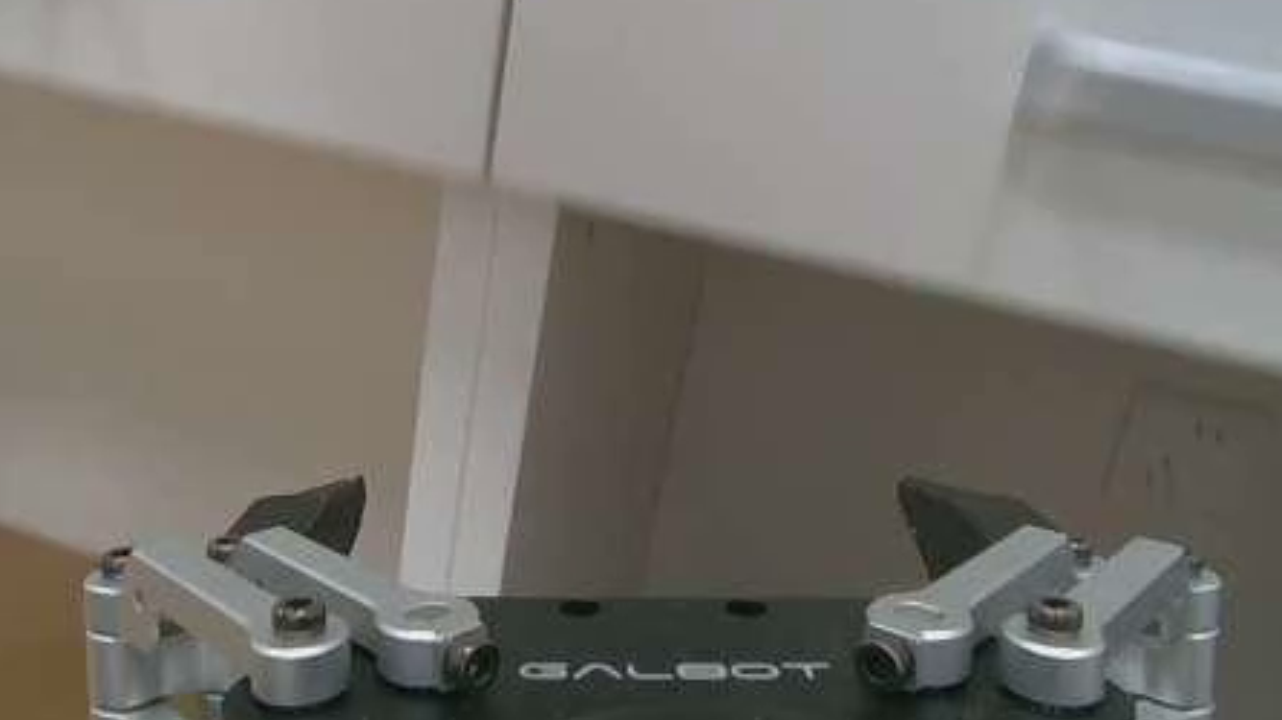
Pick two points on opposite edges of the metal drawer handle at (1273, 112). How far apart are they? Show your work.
Real size ≈ 2.0 cm
Opposite edges: (1265, 158), (1281, 73)
Size in pixels = √((1281 - 1265)² + (158 - 73)²) = 86 px
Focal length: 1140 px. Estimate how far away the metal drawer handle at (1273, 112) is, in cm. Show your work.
Depth = focal length · real size / size in pixels = 1140 · 2.0 / 86 = 26.5 cm
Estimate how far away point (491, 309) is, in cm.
39.3
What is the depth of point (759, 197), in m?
0.316
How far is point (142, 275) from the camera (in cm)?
93.0
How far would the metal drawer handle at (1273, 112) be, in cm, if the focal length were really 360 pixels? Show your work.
Depth = focal length · real size / size in pixels = 360 · 2.0 / 86 = 8.4 cm
